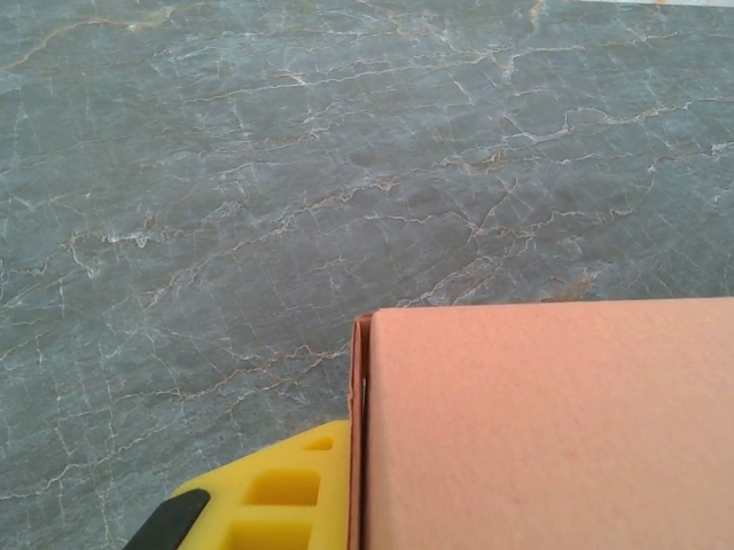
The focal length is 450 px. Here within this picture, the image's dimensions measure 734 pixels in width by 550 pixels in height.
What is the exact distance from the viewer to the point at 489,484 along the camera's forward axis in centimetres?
5.1

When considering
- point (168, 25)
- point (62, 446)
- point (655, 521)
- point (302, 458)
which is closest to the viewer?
point (655, 521)

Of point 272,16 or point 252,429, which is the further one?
point 272,16

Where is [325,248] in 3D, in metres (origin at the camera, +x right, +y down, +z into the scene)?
(-0.018, -0.014, 0.222)

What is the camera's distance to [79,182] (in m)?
0.229

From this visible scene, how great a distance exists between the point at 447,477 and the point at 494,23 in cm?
35.1

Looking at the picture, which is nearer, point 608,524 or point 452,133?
point 608,524

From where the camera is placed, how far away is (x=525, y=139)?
270 mm

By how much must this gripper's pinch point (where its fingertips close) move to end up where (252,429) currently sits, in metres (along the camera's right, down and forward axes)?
(-0.045, 0.027, 0.086)

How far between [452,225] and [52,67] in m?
0.254

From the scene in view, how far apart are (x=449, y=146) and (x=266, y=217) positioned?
0.374 feet

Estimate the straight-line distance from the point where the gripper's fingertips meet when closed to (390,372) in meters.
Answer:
0.041

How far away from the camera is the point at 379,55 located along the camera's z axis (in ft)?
0.969

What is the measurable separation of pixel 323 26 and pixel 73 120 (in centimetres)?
16.8

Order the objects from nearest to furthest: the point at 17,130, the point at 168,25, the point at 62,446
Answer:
the point at 62,446 < the point at 17,130 < the point at 168,25

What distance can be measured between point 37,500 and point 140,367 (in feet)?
0.184

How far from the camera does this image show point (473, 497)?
50mm

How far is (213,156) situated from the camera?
24.4 centimetres

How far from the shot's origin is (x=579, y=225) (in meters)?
0.242

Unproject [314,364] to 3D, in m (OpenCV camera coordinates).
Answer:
(-0.020, 0.038, 0.194)

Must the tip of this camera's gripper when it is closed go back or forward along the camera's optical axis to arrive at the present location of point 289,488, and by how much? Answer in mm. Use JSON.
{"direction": "back", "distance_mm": 21}

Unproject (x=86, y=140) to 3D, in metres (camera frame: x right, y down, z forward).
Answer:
(-0.149, -0.074, 0.243)

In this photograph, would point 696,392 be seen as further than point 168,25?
No

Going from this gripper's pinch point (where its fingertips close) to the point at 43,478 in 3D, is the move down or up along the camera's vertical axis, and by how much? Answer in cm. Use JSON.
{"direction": "down", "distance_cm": 4.0}

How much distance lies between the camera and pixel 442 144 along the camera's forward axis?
0.858ft

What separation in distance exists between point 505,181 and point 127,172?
0.668 ft

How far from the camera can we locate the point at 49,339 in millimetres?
190
